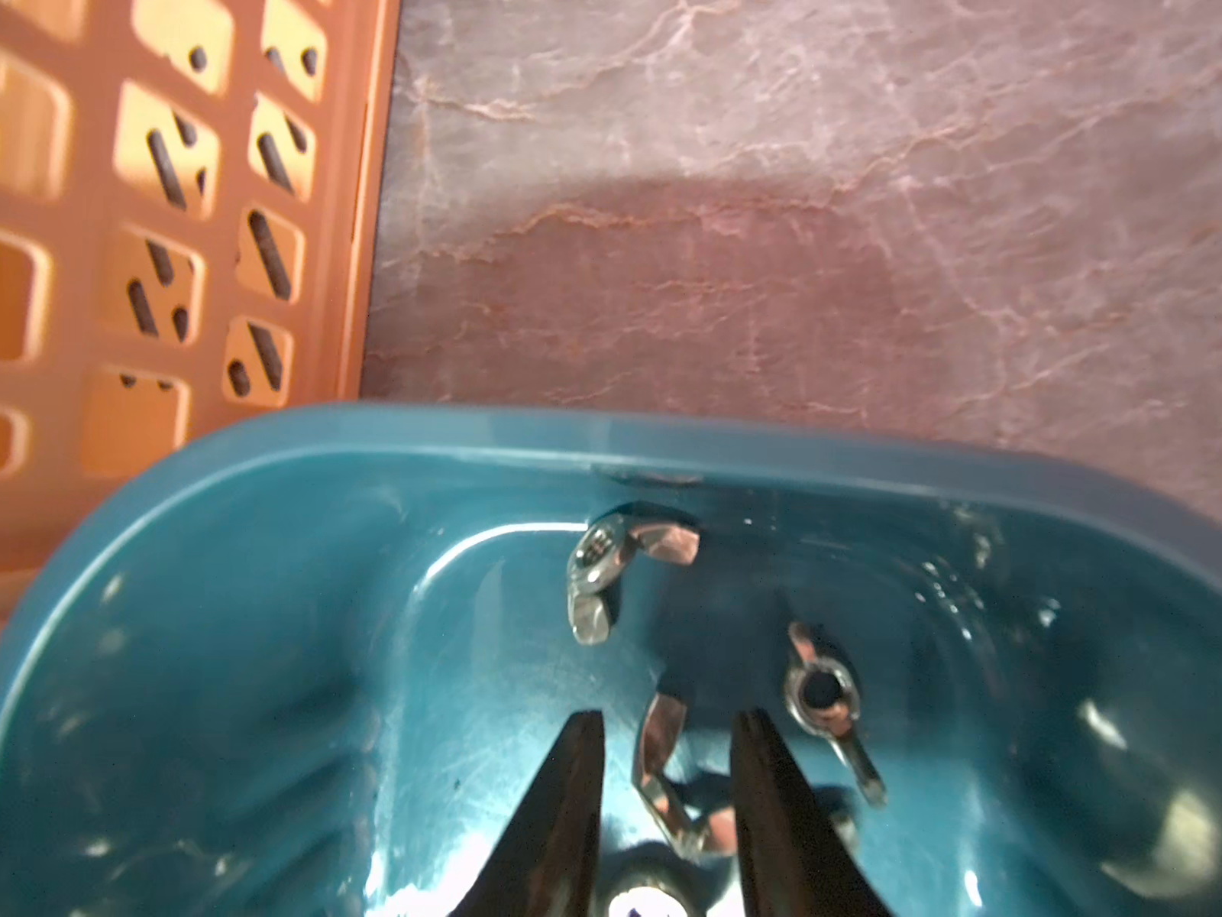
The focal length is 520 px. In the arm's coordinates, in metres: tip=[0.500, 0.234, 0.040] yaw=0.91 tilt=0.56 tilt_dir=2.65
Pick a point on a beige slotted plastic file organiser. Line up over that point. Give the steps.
Beige slotted plastic file organiser: at (162, 138)
Where the gripper would land: (672, 706)
Offset right in the image ≈ -0.077 m
Offset up in the image ≈ 0.096 m
Image right, in the arm's axes = (cos(yaw), sin(yaw)) = (cos(0.91), sin(0.91)) = (0.614, 0.790)
Image up, in the arm's axes = (-sin(yaw), cos(yaw)) = (-0.790, 0.614)
Move = offset right × image right + offset up × image up = -0.077 × (0.614, 0.790) + 0.096 × (-0.790, 0.614) = (-0.123, -0.002) m
Goal = tip + move = (0.500, 0.234) + (-0.123, -0.002) = (0.377, 0.232) m
Length of the move = √((-0.123)² + (-0.002)²) = 0.123 m
Already lined up (within 0.02 m)? 0.123 ≥ 0.02, so no
